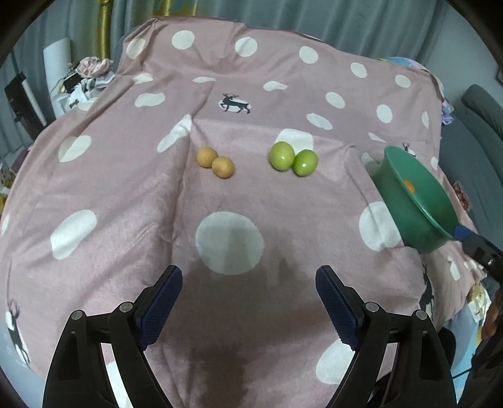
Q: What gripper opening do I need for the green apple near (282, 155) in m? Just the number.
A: 0.035
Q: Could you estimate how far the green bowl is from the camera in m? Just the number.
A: 0.184
